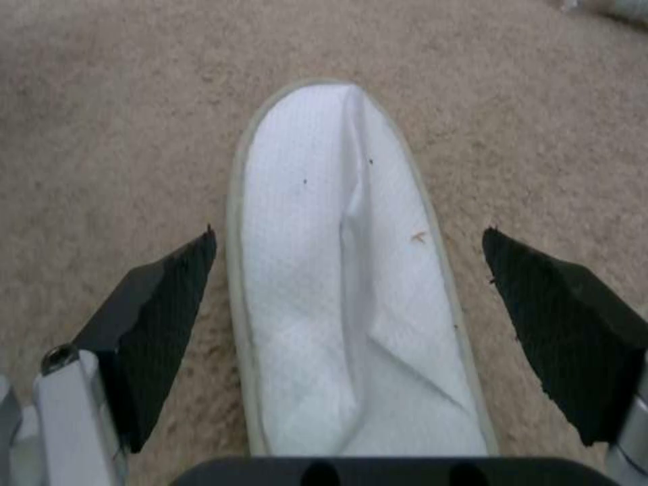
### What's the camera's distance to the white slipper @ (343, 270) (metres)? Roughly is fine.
Roughly 0.14m.

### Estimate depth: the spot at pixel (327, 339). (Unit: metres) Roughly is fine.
Roughly 0.13m.

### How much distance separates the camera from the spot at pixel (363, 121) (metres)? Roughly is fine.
Roughly 0.19m.

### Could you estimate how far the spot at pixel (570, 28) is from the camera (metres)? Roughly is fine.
Roughly 0.34m.

